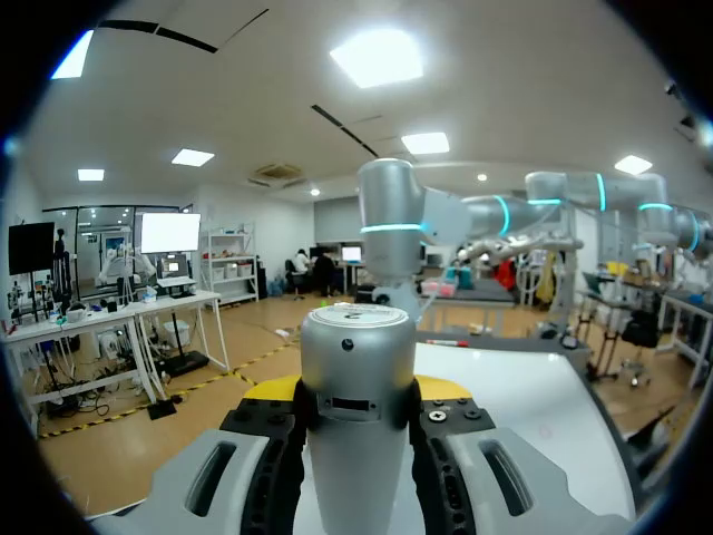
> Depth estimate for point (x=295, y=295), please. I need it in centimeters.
About 534.6 centimeters
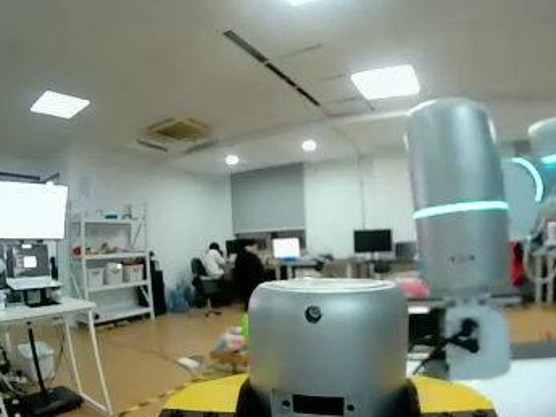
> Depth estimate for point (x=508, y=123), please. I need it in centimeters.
About 373.1 centimeters
